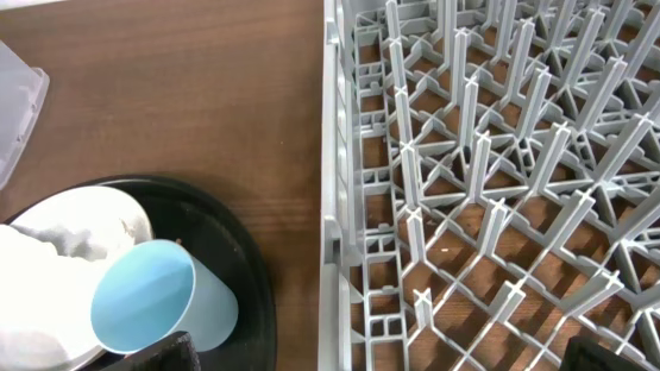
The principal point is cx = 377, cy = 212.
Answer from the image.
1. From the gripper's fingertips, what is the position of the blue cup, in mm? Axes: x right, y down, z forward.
(-171, 32, 211)
